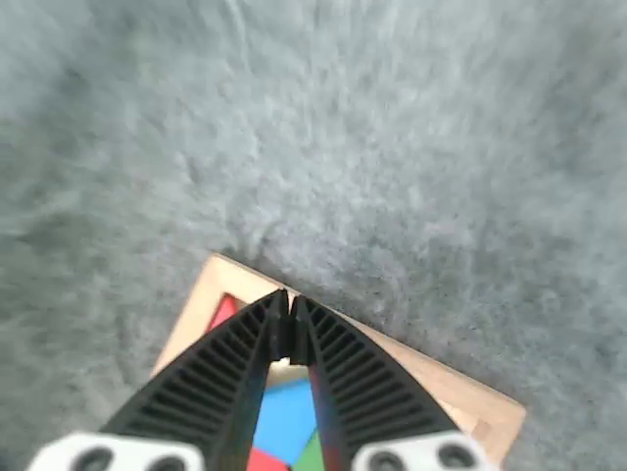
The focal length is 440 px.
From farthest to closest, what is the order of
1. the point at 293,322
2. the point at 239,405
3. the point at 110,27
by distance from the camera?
the point at 110,27 → the point at 293,322 → the point at 239,405

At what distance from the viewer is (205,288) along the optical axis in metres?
0.150

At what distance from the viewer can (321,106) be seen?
6.10 inches

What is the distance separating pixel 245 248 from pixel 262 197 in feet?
0.063

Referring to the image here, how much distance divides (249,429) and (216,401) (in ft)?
0.051

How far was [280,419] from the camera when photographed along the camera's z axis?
0.497ft

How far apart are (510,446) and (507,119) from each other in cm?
11.9

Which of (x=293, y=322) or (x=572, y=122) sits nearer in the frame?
(x=293, y=322)

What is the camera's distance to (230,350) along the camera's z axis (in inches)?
3.91

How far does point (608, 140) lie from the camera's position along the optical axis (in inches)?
6.14

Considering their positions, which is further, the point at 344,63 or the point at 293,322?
the point at 344,63

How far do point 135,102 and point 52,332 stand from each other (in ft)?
0.285

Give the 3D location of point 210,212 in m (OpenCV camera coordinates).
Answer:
(-0.040, -0.008, 0.157)

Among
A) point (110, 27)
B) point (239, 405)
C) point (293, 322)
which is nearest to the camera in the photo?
point (239, 405)

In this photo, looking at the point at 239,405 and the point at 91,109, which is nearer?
the point at 239,405

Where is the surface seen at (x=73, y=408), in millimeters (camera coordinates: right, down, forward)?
(-90, 62, 160)

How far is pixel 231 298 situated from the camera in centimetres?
15.2

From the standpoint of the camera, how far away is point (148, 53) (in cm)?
15.3

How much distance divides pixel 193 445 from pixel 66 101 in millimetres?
132

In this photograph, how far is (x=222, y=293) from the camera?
5.92 inches

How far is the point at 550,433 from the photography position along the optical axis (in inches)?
6.39

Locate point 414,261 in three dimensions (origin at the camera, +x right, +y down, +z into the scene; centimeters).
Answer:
(3.3, 0.9, 15.8)

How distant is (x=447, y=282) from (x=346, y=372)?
7.4 centimetres
